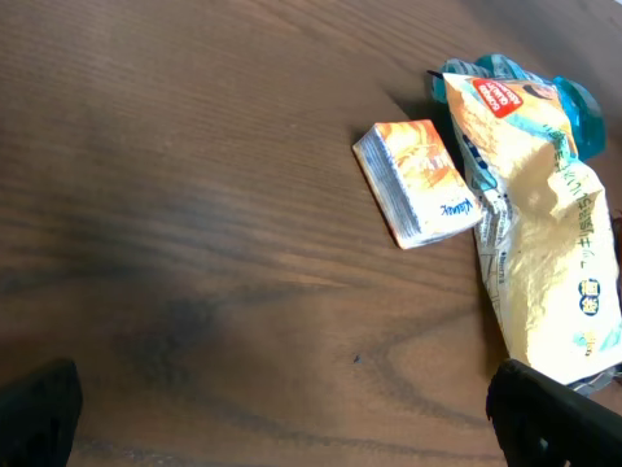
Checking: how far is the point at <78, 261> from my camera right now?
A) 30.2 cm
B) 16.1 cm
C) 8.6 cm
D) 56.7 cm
B)
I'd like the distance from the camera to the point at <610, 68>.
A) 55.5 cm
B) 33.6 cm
A)
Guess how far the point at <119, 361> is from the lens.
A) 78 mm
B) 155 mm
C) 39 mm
B)
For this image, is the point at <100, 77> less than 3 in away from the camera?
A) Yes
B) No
B)
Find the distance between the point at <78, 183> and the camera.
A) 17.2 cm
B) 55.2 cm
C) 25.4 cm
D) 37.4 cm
A)
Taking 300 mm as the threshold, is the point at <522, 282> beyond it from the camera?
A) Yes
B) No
B)
